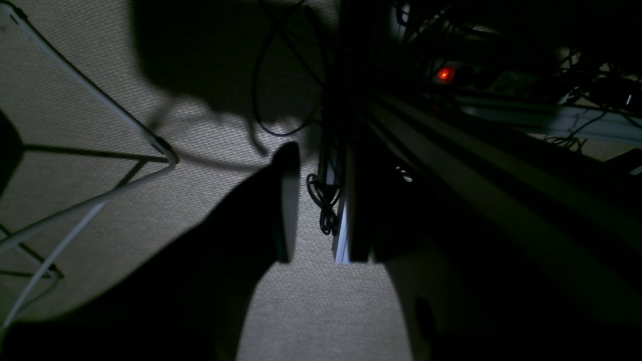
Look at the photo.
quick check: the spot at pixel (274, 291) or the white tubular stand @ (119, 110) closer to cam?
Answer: the white tubular stand @ (119, 110)
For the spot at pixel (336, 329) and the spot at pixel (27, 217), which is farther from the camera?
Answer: the spot at pixel (336, 329)
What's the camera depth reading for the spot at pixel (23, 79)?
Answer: 60.2 cm
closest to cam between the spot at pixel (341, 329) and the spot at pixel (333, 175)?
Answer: the spot at pixel (333, 175)
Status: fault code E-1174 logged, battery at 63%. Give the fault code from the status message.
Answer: The fault code is E-1174.
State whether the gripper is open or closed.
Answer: Open, with a gap between the fingers.
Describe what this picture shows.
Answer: A dim view past dark gripper fingers shows a grey carpet-like floor with a pale tubular frame on the left, and dark cables and a small glowing red light on the right.
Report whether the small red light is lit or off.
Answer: The small red light is lit.
